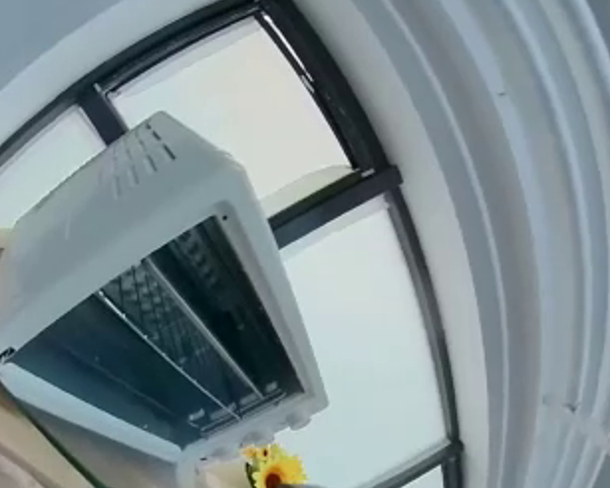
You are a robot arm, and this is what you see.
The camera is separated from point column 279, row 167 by 50.0 in.
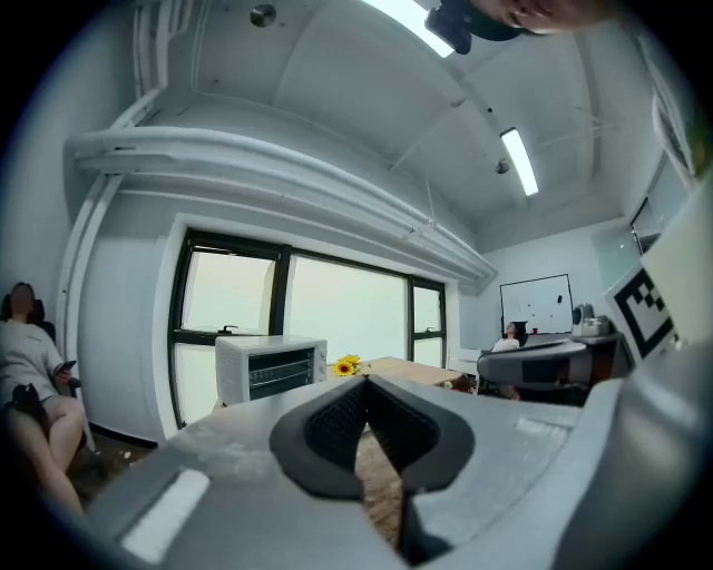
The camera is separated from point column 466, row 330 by 100.9 in.
